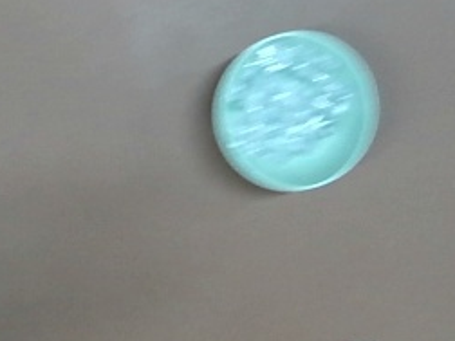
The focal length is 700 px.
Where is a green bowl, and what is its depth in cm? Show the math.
Pixel: (297, 96)
Edges: (220, 148), (370, 73)
Size in pixels = √((370 - 220)² + (148 - 73)²) = 168 px
Real size ≈ 14.4 cm
Depth = focal length × real size / size in pixels = 700 × 14.4 / 168 = 60.0 cm
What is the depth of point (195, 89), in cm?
63.3
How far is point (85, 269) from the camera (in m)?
0.633
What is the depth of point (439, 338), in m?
0.667
